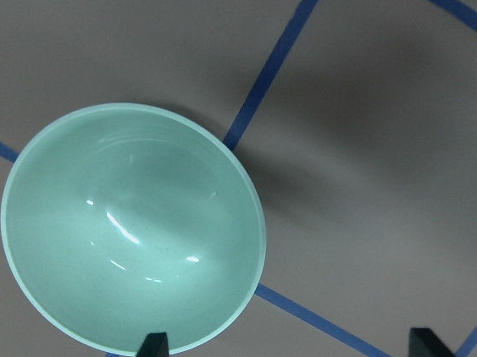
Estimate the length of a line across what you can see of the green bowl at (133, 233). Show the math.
Actual size ≈ 14.0 cm
Edges: (37, 134), (228, 324)
Size in the image = √((228 - 37)² + (324 - 134)²) = 269 px
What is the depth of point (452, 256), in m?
0.273
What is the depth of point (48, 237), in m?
0.233
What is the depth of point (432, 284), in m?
0.278
